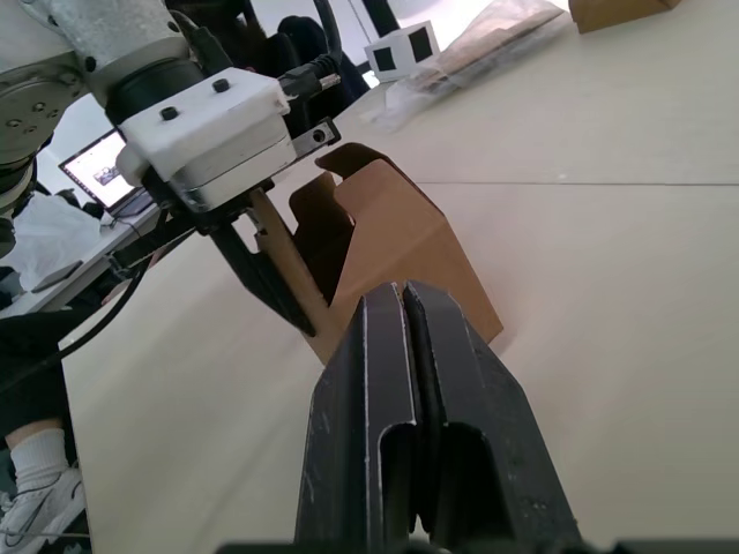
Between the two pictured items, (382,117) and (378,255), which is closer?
(378,255)

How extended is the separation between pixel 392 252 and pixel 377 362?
0.13 metres

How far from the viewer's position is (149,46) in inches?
7.58

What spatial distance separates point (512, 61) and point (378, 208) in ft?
1.50

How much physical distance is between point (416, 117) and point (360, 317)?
1.804 feet

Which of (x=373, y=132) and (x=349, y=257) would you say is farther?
(x=373, y=132)

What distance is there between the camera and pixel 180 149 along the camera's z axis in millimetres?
147

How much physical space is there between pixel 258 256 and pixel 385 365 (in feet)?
0.46

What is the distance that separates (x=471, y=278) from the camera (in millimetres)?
207

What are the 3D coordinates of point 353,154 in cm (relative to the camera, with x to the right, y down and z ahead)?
(-0.6, -6.2, 23.7)

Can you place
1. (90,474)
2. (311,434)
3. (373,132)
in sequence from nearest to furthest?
(311,434) → (90,474) → (373,132)

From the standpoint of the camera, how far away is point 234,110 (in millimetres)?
151

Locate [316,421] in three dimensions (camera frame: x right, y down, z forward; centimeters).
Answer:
(-0.7, 2.1, 6.5)

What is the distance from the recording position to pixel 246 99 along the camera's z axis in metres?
0.15

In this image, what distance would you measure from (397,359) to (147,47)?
0.19 metres

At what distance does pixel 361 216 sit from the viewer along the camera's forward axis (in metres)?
0.20

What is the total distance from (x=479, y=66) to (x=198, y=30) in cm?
43.2

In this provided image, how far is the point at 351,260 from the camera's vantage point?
191 millimetres

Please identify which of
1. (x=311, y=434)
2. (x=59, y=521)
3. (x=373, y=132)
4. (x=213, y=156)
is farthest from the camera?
(x=59, y=521)

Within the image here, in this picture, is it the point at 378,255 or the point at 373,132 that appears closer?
the point at 378,255

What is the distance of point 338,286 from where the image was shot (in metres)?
0.19

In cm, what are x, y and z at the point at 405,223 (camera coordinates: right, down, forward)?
(1.7, -2.2, 19.8)

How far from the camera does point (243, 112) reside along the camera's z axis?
15.3cm
